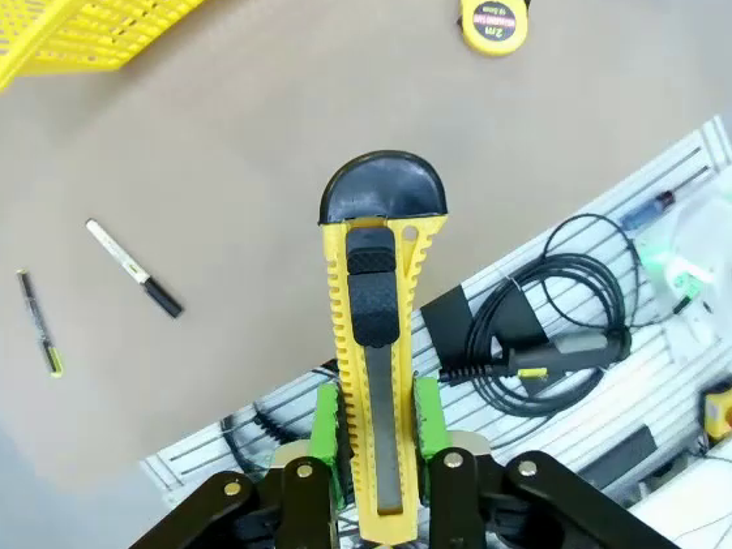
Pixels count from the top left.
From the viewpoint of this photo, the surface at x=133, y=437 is 19 in away.
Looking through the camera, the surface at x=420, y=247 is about 5 in away.
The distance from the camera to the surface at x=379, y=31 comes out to 15 in.
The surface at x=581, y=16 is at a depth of 15 in.
